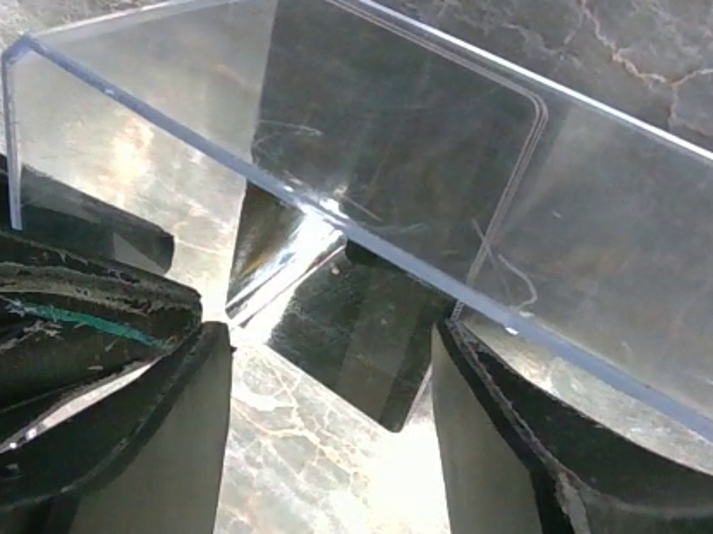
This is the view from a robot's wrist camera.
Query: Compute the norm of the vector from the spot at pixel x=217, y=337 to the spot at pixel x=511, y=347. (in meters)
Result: Just about 0.061 meters.
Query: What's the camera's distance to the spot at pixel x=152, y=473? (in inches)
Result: The camera is 3.3 inches from the spot at pixel x=152, y=473.
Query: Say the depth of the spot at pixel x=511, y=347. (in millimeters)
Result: It's about 154 millimeters away.
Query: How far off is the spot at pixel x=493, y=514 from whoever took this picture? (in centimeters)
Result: The depth is 9.1 centimeters.
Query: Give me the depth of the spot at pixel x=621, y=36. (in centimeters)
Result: 11.4 centimeters, roughly.
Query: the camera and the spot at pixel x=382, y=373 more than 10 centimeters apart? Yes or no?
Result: Yes.
